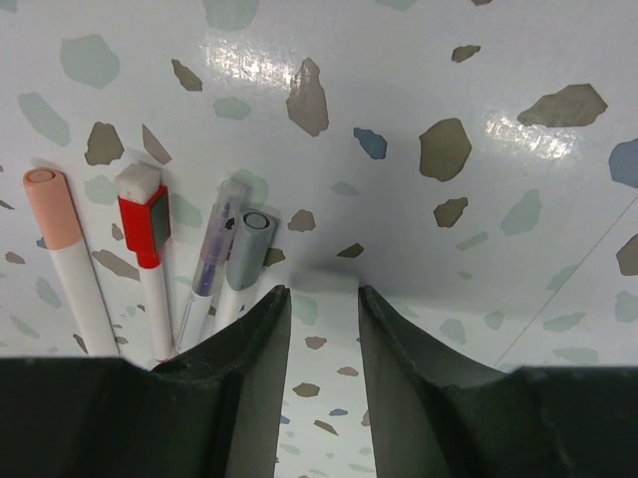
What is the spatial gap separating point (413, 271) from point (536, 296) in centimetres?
4.4

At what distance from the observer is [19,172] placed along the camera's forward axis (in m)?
0.146

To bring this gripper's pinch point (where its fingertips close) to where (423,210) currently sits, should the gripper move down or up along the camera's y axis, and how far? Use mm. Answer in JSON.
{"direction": "up", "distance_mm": 29}

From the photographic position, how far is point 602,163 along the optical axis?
0.344ft

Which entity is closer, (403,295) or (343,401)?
(403,295)

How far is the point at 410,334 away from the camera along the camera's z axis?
9.5 cm

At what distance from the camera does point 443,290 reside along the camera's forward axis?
144mm

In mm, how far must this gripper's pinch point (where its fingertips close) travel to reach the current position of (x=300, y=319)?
26

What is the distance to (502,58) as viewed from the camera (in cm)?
9.4

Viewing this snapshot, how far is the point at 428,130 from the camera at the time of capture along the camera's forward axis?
0.108m

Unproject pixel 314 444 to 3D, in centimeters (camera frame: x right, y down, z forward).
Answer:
(-0.8, 12.5, 24.4)

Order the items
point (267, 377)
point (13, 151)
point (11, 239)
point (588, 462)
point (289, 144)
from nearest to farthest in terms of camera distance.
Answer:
point (588, 462), point (267, 377), point (289, 144), point (13, 151), point (11, 239)

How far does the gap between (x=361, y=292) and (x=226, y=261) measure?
0.053 meters

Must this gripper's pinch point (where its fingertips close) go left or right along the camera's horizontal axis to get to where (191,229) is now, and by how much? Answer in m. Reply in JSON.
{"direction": "left", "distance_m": 0.050}

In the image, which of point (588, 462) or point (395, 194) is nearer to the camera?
point (588, 462)

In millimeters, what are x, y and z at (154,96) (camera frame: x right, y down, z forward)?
(-52, -45, 117)

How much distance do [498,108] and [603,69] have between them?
2.4 centimetres

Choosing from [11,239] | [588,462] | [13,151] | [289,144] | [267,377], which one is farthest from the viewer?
[11,239]

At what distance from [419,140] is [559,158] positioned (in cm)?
3.8

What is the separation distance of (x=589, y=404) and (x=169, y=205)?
13.9cm

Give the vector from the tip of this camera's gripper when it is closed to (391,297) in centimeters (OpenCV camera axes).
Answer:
(2.6, 0.2, 0.2)

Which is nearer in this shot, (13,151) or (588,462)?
(588,462)

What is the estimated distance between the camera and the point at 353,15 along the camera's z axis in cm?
9.4

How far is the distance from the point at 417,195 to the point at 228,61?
0.067 meters

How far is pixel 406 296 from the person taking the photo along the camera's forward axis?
149mm

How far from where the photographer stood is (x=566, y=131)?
0.102 meters

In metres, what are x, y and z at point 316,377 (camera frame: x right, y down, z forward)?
(-0.005, 0.066, 0.196)
